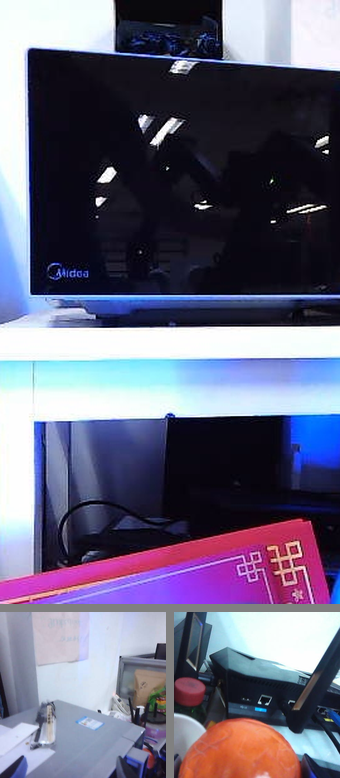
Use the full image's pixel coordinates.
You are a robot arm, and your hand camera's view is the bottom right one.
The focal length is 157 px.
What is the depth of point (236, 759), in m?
0.07
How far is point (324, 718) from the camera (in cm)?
24.6
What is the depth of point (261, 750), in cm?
7.9
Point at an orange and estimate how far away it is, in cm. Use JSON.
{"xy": [240, 750], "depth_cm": 7.7}
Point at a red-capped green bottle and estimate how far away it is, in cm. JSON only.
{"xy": [188, 693], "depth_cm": 14.6}
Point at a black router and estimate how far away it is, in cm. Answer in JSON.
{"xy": [261, 687], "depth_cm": 18.4}
